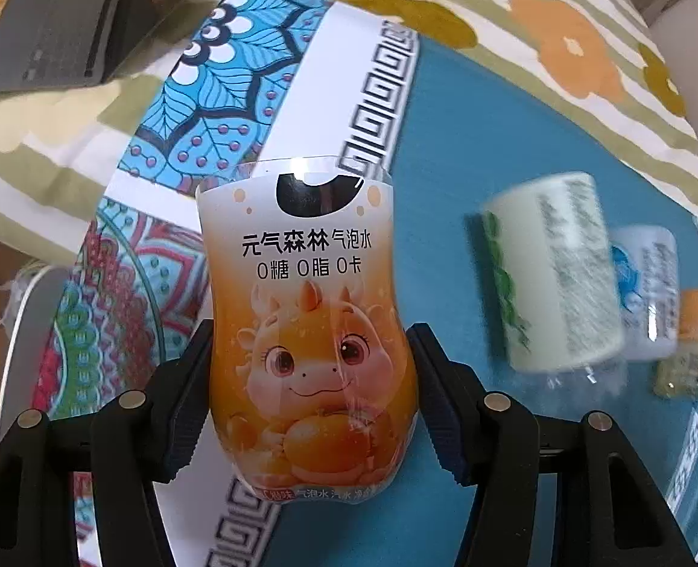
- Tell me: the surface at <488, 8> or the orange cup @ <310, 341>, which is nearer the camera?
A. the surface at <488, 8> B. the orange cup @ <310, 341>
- B.
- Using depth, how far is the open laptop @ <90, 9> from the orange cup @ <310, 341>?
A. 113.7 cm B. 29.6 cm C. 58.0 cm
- C.
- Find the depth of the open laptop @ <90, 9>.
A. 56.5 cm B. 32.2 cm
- B.
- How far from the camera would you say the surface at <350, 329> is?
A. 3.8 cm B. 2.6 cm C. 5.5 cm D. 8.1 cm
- D.
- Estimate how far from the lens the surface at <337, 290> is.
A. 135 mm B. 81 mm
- B.
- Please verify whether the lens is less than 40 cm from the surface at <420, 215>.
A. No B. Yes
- B.
